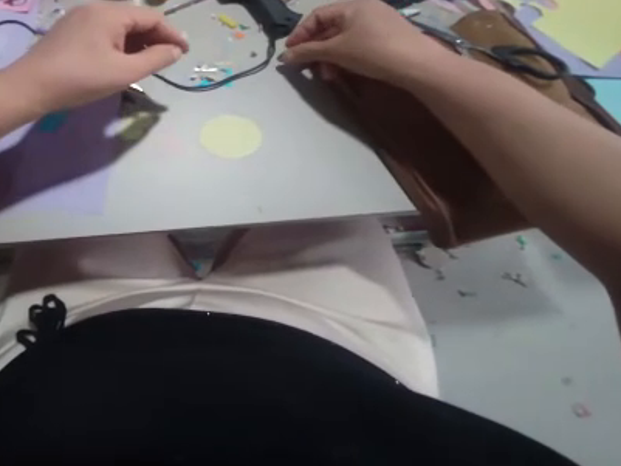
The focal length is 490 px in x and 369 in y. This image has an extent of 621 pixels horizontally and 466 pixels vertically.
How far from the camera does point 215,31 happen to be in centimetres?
40.3

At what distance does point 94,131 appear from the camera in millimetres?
357

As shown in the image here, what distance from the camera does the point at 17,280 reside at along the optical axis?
0.493m

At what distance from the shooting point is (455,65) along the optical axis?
338mm

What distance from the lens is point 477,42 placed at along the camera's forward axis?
42.2 cm

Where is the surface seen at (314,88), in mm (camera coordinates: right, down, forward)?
(10, -155, 415)

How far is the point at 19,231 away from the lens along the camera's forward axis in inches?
13.32

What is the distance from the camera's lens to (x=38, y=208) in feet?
1.123

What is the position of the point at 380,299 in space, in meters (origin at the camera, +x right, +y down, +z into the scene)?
(0.058, 0.077, 0.567)

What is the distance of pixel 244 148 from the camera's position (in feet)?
1.297

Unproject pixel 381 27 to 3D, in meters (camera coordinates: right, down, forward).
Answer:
(0.056, -0.187, 0.343)

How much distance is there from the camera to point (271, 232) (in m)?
0.637
